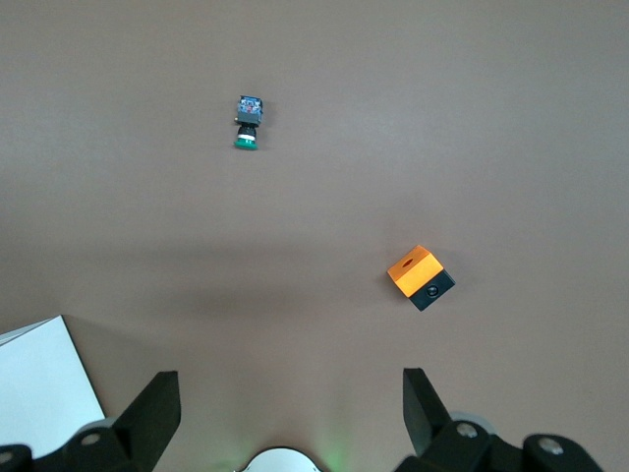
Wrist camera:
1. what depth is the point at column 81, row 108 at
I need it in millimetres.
Around 625 mm.
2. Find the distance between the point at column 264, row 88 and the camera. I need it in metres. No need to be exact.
Around 0.62 m.
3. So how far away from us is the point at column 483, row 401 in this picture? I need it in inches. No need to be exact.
Around 28 in.
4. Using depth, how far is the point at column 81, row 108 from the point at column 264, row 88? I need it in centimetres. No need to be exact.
Around 31 cm.
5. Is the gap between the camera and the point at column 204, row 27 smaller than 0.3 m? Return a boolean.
False
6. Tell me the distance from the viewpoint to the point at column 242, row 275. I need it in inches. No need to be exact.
Around 26 in.
